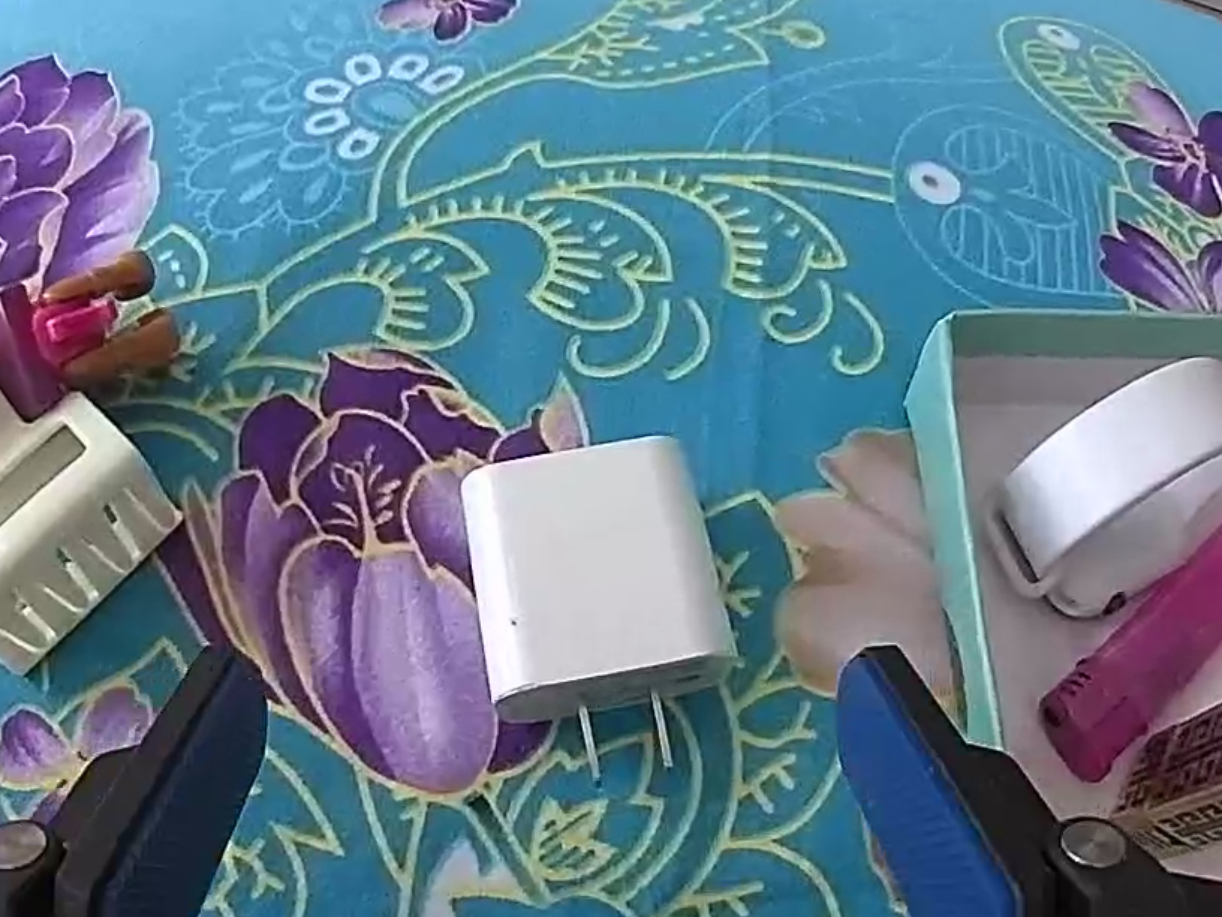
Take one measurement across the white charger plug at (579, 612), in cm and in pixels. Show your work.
True size ≈ 4.1 cm
Edges: (480, 628), (720, 591)
Size in the image = sqrt((720 - 480)^2 + (628 - 591)^2) = 243 px
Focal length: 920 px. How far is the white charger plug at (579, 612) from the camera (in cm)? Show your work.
Depth = focal length * true size / size in the image = 920 * 4.1 / 243 = 15.5 cm
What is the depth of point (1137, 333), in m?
0.173
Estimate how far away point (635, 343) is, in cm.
20.6
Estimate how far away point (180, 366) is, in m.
0.205
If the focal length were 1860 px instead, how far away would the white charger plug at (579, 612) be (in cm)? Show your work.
Depth = focal length * true size / size in the image = 1860 * 4.1 / 243 = 31.4 cm
